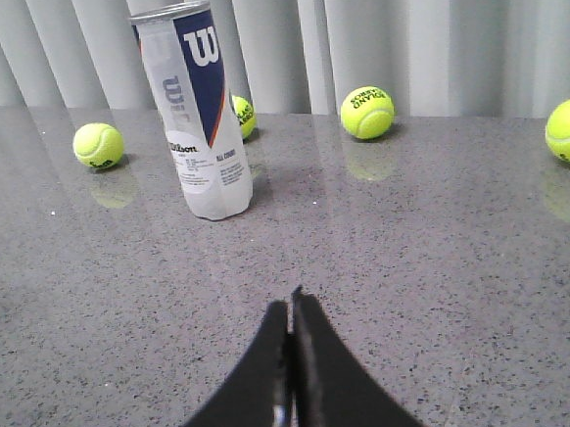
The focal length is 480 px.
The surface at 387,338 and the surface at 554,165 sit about 0.297 metres from each other.
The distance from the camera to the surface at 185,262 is 0.449 metres.
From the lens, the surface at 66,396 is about 0.330 metres away.
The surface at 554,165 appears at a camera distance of 0.494 metres.
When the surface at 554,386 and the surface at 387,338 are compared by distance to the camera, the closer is the surface at 554,386.
